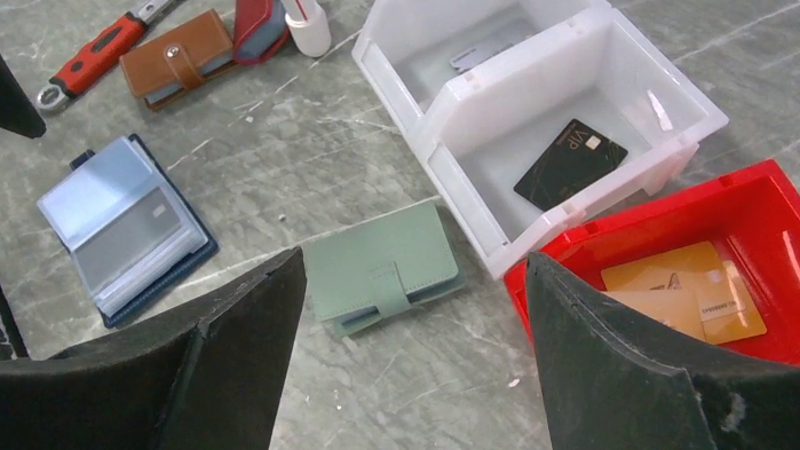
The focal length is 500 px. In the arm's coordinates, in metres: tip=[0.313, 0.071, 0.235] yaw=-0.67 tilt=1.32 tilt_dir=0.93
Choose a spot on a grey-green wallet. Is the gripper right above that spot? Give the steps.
Grey-green wallet: at (383, 267)
Where the gripper would land: (462, 365)
Gap right in the image: about -0.052 m
Gap up in the image: about 0.064 m
Image right, in the arm's axes = (cos(yaw), sin(yaw)) = (cos(-0.67), sin(-0.67)) = (0.784, -0.621)
Image up, in the arm's axes = (-sin(yaw), cos(yaw)) = (0.621, 0.784)
Move = gap right * image right + gap up * image up = -0.052 * (0.784, -0.621) + 0.064 * (0.621, 0.784) = (-0.001, 0.082) m
New position = tip + move = (0.313, 0.071) + (-0.001, 0.082) = (0.312, 0.153) m
Distance to move = sqrt((-0.001)^2 + 0.082^2) = 0.082 m
Lined up (within 0.02 m)? 0.082 >= 0.02, so no
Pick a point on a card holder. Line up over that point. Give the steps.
Card holder: at (184, 57)
Where the gripper would land: (462, 365)
Gap right in the image: about -0.254 m
Gap up in the image: about 0.279 m
Image right, in the arm's axes = (cos(yaw), sin(yaw)) = (cos(-0.67), sin(-0.67)) = (0.784, -0.621)
Image up, in the arm's axes = (-sin(yaw), cos(yaw)) = (0.621, 0.784)
Move = gap right * image right + gap up * image up = -0.254 * (0.784, -0.621) + 0.279 * (0.621, 0.784) = (-0.026, 0.376) m
New position = tip + move = (0.313, 0.071) + (-0.026, 0.376) = (0.287, 0.447) m
Distance to move = sqrt((-0.026)^2 + 0.376^2) = 0.377 m
Lined up before the move (within 0.02 m)? 0.377 >= 0.02, so no
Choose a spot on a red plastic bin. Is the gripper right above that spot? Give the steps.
Red plastic bin: at (744, 212)
Where the gripper would land: (462, 365)
Gap right in the image: about 0.198 m
Gap up in the image: about 0.091 m
Image right, in the arm's axes = (cos(yaw), sin(yaw)) = (cos(-0.67), sin(-0.67)) = (0.784, -0.621)
Image up, in the arm's axes = (-sin(yaw), cos(yaw)) = (0.621, 0.784)
Move = gap right * image right + gap up * image up = 0.198 * (0.784, -0.621) + 0.091 * (0.621, 0.784) = (0.212, -0.052) m
New position = tip + move = (0.313, 0.071) + (0.212, -0.052) = (0.525, 0.019) m
Distance to move = sqrt(0.212^2 + (-0.052)^2) = 0.218 m
Lined up (within 0.02 m)? 0.218 >= 0.02, so no
